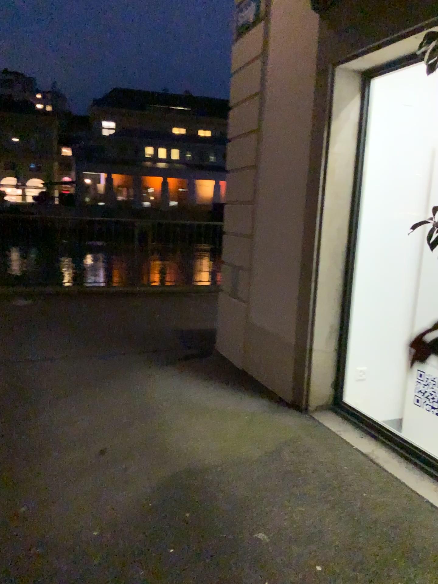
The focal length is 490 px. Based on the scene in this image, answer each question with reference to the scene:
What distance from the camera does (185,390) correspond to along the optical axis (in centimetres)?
357

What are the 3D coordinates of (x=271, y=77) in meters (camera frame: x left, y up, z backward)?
(-0.40, 1.55, -3.62)

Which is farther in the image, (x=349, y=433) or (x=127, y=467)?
(x=349, y=433)

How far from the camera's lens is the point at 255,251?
3.90m

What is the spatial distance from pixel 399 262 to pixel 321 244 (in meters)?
0.71

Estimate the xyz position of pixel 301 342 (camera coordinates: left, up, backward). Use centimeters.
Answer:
(-55, -38, -322)

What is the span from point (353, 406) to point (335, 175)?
1.59 meters

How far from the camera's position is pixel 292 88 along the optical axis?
3326 millimetres

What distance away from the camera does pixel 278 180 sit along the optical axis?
3.48 metres

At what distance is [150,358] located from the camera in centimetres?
428

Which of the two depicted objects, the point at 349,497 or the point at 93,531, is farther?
the point at 349,497

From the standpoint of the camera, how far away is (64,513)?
216 cm

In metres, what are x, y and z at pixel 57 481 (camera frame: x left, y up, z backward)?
(0.80, -0.97, -2.40)

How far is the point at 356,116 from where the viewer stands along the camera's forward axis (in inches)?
117

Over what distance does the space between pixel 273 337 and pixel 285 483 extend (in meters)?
1.31

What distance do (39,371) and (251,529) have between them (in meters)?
2.40

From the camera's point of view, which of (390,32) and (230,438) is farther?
(230,438)

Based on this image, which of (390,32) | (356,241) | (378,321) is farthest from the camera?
(378,321)

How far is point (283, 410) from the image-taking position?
3.25m

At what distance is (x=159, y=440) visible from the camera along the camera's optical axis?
2805 millimetres

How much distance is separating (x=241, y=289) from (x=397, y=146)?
5.24 feet

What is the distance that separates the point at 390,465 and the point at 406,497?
27cm

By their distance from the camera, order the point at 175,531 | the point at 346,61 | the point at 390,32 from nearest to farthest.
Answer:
the point at 175,531
the point at 390,32
the point at 346,61
